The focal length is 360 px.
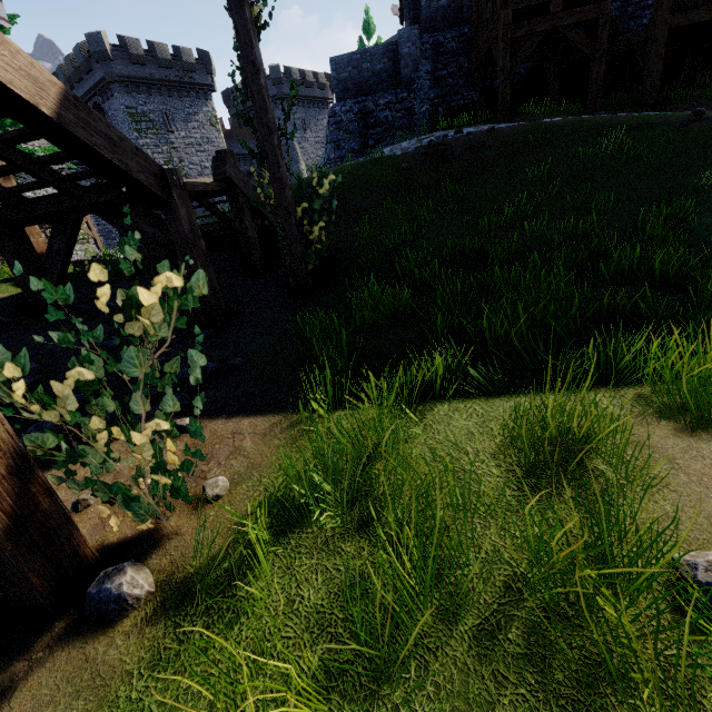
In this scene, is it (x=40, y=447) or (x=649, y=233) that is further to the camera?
(x=649, y=233)

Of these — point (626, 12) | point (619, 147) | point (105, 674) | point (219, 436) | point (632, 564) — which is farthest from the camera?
point (626, 12)

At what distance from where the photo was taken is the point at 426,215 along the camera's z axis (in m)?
8.98

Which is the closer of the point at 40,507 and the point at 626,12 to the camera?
the point at 40,507

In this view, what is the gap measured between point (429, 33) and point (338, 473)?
21.9m

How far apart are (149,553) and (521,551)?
223cm

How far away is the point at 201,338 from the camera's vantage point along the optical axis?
2053 millimetres

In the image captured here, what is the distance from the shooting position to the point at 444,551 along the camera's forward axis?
1.86 m

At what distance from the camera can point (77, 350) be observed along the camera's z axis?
5.55 metres

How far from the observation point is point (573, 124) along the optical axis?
9.76 m

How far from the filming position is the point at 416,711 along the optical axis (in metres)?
1.38

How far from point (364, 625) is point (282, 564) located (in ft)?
1.94

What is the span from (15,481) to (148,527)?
887 mm

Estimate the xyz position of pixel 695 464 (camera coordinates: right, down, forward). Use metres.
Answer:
(2.09, 0.67, 2.19)

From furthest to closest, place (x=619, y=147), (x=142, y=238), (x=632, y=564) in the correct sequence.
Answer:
(x=619, y=147) > (x=142, y=238) > (x=632, y=564)

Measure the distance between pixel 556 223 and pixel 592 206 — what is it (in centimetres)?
69

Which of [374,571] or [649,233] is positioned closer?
[374,571]

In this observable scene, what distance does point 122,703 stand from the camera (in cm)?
157

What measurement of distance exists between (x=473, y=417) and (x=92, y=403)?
2702 mm

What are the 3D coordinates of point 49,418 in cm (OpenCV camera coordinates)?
(-175, 36, 204)

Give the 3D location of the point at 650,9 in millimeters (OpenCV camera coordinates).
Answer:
(12792, -15065, 15477)

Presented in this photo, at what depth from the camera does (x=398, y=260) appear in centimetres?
797

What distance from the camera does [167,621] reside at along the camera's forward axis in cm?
186
